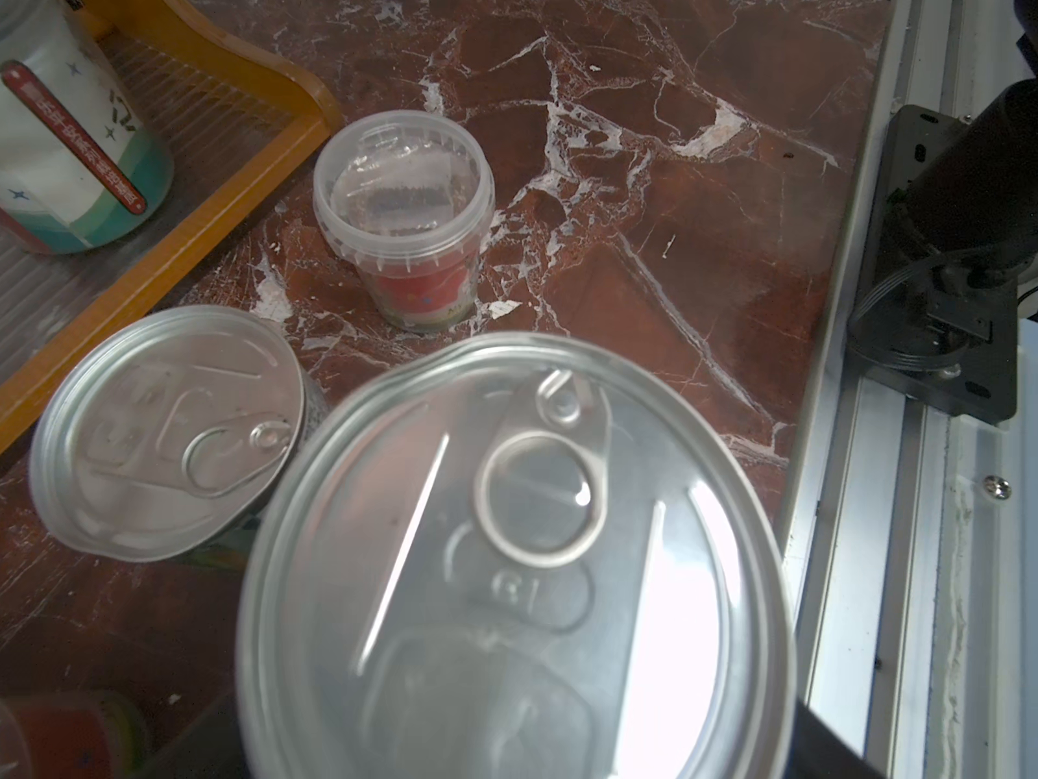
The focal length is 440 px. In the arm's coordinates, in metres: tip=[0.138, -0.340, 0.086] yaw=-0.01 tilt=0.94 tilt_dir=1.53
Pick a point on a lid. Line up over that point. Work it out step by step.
Lid: at (614, 612)
Where the gripper would land: (506, 633)
Gap right in the picture ≈ 0.014 m
Gap up in the picture ≈ 0.003 m
Picture right, in the arm's axes = (cos(yaw), sin(yaw)) = (cos(-0.01), sin(-0.01)) = (1.000, -0.010)
Picture up, in the arm's axes = (-sin(yaw), cos(yaw)) = (0.010, 1.000)
Move = gap right × picture right + gap up × picture up = 0.014 × (1.000, -0.010) + 0.003 × (0.010, 1.000) = (0.014, 0.003) m
New position = tip + move = (0.138, -0.340) + (0.014, 0.003) = (0.152, -0.337) m
Distance to move = √(0.014² + 0.003²) = 0.014 m
Lined up before moving (within 0.02 m)? 0.014 < 0.02, so yes
